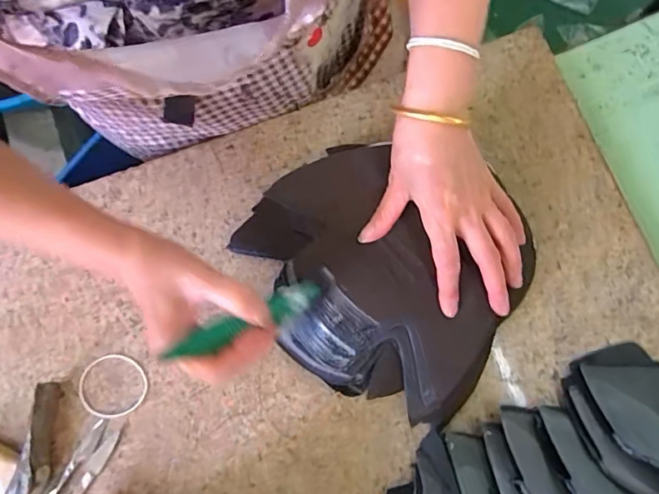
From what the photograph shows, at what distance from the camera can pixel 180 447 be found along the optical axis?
41.9 cm

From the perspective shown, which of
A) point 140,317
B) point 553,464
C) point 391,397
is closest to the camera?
point 553,464

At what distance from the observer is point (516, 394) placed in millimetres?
390

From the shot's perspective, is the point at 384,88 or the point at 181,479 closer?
the point at 181,479

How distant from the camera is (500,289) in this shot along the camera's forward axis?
367 millimetres

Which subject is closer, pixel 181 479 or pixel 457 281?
pixel 457 281

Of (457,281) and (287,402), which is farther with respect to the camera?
(287,402)

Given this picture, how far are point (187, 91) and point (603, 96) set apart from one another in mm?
403

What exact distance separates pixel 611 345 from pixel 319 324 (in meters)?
0.242

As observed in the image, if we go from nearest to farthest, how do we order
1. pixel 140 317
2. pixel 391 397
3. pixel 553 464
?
pixel 553 464 → pixel 391 397 → pixel 140 317

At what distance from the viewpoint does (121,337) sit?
0.442m

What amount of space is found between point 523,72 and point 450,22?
0.582 ft

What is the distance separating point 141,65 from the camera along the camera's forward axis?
246mm

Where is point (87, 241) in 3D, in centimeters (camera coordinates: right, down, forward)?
(-16.7, -0.4, 35.4)

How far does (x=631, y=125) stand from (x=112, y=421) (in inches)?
21.19

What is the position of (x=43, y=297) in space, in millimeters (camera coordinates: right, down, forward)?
(-256, 45, 462)

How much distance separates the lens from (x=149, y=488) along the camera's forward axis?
413mm

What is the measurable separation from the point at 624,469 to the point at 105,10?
466mm

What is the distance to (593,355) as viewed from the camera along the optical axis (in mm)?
390

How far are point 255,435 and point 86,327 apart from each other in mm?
179

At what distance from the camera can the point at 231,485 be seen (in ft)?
1.327

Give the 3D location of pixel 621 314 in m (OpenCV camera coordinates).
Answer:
(0.244, 0.057, 0.395)

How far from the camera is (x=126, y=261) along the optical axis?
35.2 cm
